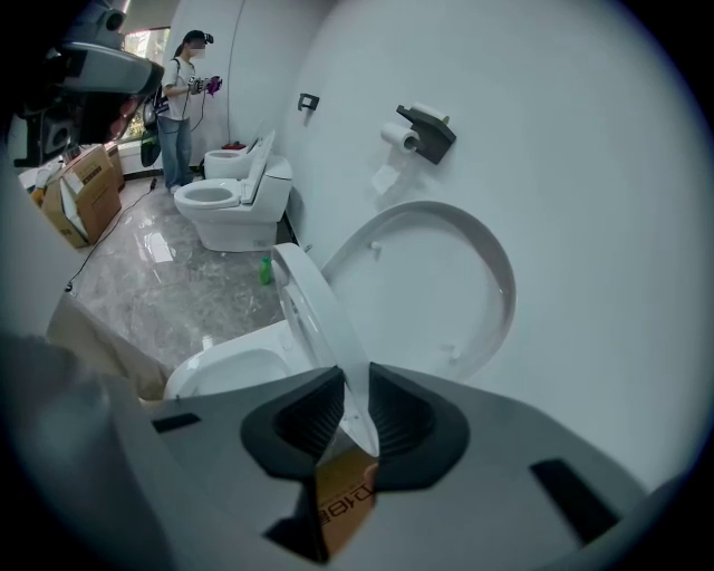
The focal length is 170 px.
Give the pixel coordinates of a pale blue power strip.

I can't answer that: there isn't a pale blue power strip in the photo.

